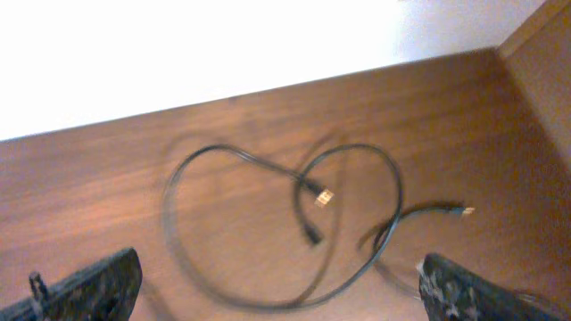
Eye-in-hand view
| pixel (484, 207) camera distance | 38.3 cm |
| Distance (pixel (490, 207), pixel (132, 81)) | 48.5 cm |
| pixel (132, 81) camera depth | 34.2 cm |
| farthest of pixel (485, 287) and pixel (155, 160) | pixel (155, 160) |
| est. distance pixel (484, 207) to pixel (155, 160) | 44.1 cm |
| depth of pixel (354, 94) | 43.3 cm |
